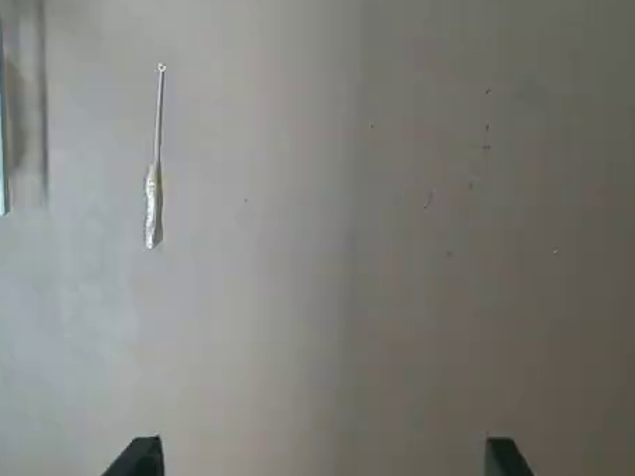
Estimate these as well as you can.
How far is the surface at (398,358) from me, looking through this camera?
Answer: roughly 601 mm
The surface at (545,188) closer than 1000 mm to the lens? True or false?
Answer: true
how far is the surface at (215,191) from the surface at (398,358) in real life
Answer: roughly 272 mm
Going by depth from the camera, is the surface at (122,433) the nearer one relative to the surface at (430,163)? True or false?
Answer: false
